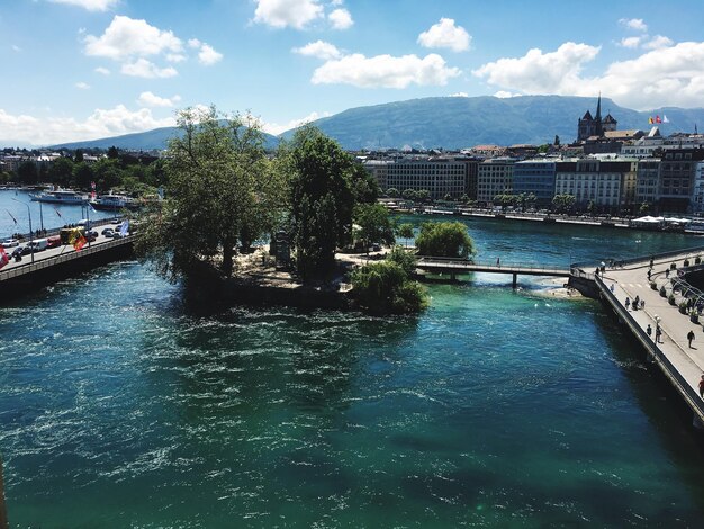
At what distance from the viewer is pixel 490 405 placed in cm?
4100

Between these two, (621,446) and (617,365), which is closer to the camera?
(621,446)

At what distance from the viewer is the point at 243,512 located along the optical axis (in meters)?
28.8

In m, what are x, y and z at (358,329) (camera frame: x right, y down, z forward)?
(0.59, 6.21, 58.25)

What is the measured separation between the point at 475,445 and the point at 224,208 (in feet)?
137

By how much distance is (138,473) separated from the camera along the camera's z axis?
104 ft

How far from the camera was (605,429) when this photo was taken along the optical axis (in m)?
38.3

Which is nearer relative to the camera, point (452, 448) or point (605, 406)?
point (452, 448)

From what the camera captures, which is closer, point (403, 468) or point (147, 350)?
point (403, 468)

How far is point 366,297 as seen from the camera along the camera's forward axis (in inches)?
2564

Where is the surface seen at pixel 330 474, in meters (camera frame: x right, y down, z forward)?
(-1.16, 11.10, 32.09)

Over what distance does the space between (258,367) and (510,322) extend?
91.1ft

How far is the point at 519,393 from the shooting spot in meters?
43.2

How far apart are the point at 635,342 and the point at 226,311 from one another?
1590 inches

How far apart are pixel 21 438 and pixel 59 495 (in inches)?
280

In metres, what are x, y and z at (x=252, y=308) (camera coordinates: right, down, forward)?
(-10.76, 4.80, 65.56)

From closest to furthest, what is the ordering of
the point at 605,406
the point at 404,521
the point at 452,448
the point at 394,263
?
1. the point at 404,521
2. the point at 452,448
3. the point at 605,406
4. the point at 394,263

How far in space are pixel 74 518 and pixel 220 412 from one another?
12.0 meters

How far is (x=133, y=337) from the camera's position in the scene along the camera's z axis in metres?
54.0

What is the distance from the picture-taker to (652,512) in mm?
29547

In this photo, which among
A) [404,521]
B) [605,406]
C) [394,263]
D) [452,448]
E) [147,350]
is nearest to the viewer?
[404,521]

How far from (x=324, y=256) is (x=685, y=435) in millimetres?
43879

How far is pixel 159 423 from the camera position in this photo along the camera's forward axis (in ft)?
123
